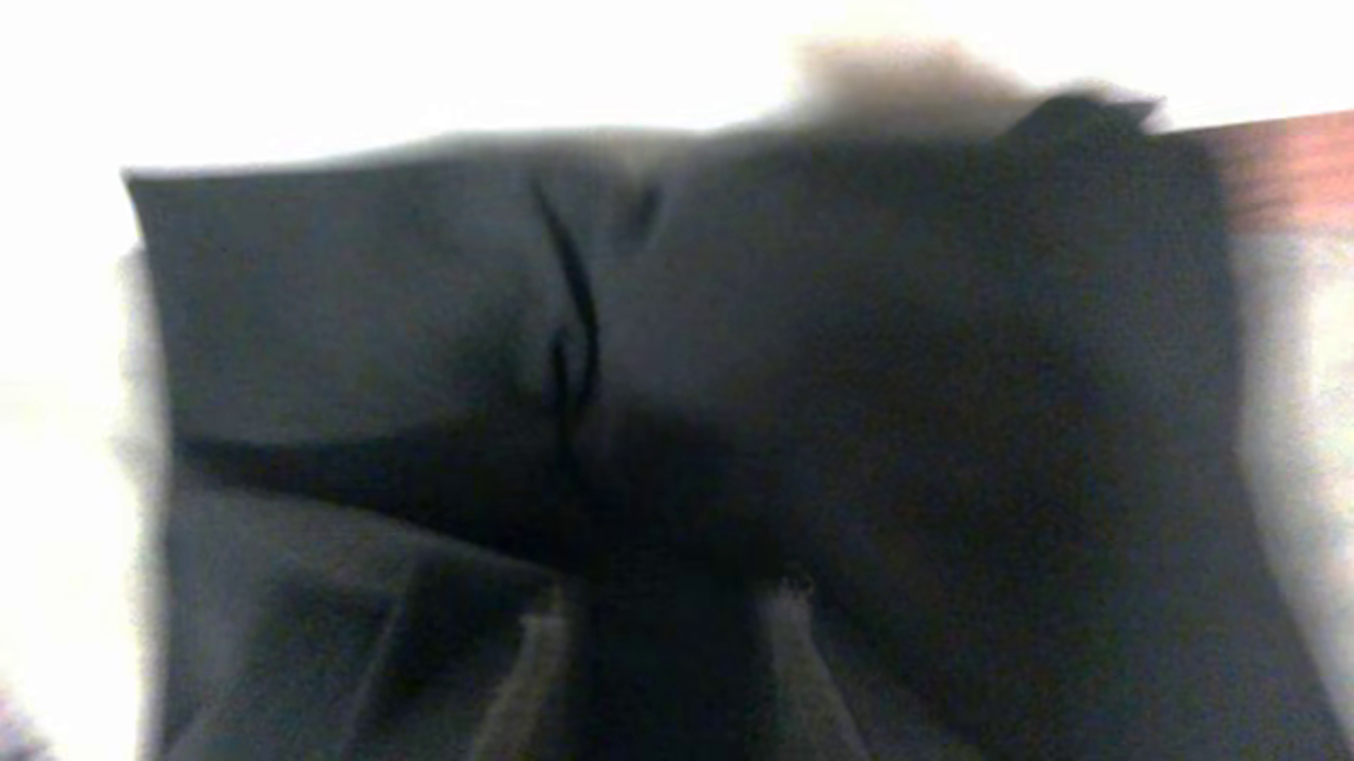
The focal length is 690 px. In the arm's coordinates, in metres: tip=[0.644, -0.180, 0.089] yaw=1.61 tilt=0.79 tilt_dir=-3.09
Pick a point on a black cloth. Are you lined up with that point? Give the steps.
Black cloth: pixel (834, 362)
Spot straight below the gripper: (676, 633)
Offset right in the image ~ 0.046 m
Offset up in the image ~ 0.074 m
Image right, in the arm's axes = (cos(yaw), sin(yaw)) = (cos(1.61), sin(1.61)) = (-0.039, 0.999)
Image up, in the arm's axes = (-sin(yaw), cos(yaw)) = (-0.999, -0.039)
Move = offset right * image right + offset up * image up = 0.046 * (-0.039, 0.999) + 0.074 * (-0.999, -0.039) = (-0.076, 0.043) m
Goal = tip + move = (0.644, -0.180) + (-0.076, 0.043) = (0.568, -0.137) m
Length of the move = sqrt((-0.076)**2 + 0.043**2) = 0.087 m
Lined up (within 0.02 m)? 0.087 >= 0.02, so no
